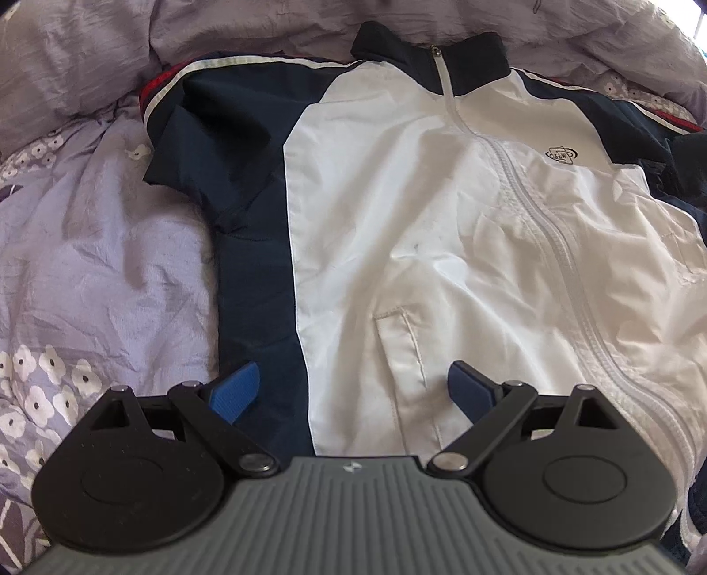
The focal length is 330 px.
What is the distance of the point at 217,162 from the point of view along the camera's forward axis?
0.25 metres

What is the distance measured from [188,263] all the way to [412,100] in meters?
0.29

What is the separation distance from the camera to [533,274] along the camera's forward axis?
20.4cm

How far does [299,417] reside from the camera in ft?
0.52

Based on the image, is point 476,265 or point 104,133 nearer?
point 476,265

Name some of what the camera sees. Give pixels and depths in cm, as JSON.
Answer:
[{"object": "pocket", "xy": [404, 336], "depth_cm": 18.3}, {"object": "lilac flowered duvet", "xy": [102, 248], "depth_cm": 20.1}]

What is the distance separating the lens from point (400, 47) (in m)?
0.32

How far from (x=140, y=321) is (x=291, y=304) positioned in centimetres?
10.3

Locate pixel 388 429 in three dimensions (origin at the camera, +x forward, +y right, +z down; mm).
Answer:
(158, 16, 70)

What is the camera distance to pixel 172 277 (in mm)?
200

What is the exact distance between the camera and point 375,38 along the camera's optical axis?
320 millimetres

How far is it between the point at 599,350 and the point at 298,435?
192 millimetres

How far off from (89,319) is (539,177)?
37.6cm

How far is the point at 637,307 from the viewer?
6.89 inches

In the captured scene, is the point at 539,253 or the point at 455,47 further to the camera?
the point at 455,47

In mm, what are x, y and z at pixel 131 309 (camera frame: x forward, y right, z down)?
(181, -149, 11)

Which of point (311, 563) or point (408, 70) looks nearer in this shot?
point (311, 563)

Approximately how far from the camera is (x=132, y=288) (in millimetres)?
190
